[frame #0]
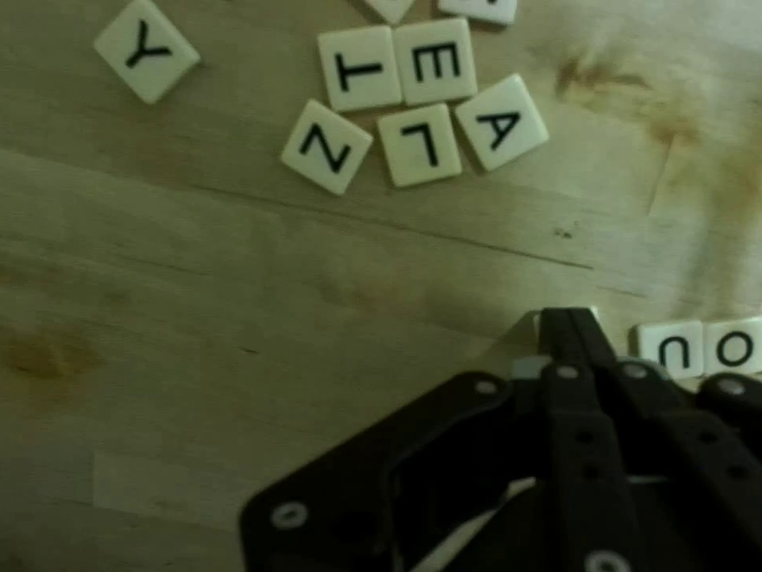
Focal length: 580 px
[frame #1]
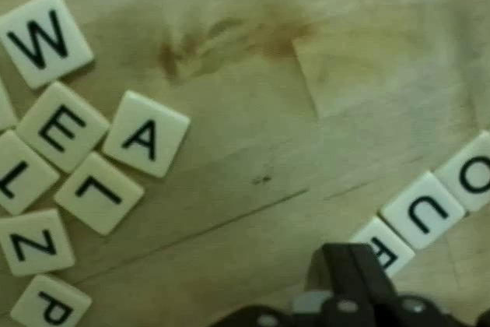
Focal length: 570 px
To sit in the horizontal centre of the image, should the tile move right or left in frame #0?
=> Left
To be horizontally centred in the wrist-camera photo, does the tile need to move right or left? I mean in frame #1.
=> Right
